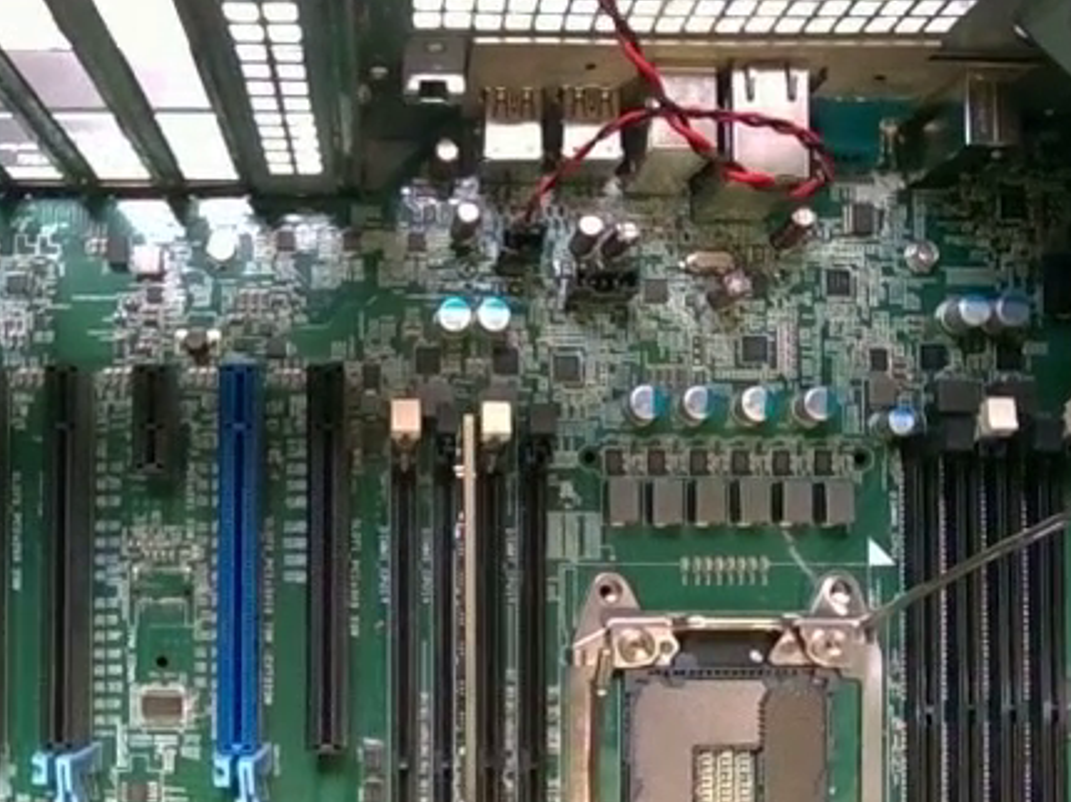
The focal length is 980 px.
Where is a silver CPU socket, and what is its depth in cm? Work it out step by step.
Position in the image: (733, 778)
Edge pixels: (564, 794), (882, 794)
Apparent size = 882 - 564 = 318 px
Actual size ≈ 7.8 cm
Depth = focal length · actual size / apparent size = 980 · 7.8 / 318 = 24.0 cm
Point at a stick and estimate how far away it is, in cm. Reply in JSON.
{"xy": [469, 651], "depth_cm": 22.8}
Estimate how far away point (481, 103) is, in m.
0.23
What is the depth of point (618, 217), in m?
0.24
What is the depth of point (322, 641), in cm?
22.7
